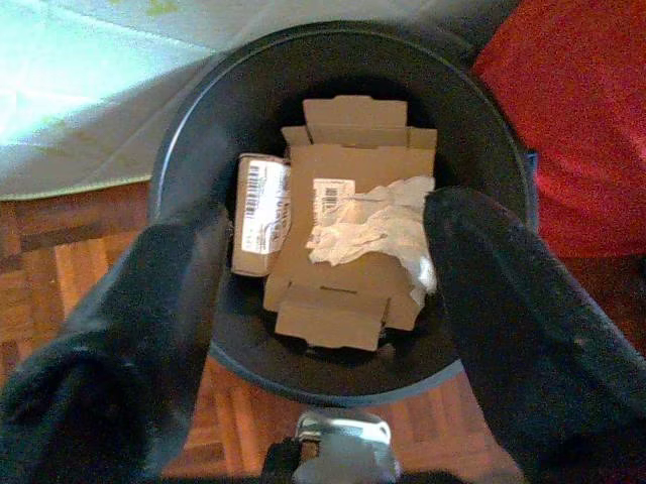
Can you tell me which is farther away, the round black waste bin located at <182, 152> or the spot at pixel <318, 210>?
the spot at pixel <318, 210>

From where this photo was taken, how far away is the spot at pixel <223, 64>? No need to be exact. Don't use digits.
three hundred seventeen millimetres

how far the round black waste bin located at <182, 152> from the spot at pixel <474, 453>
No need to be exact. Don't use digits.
five hundred forty-two millimetres

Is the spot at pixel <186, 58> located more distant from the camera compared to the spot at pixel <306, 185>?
no

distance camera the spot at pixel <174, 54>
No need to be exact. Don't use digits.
three hundred eight millimetres

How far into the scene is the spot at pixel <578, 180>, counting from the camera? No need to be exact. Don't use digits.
three hundred six millimetres

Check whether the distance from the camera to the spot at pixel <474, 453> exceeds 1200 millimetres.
no

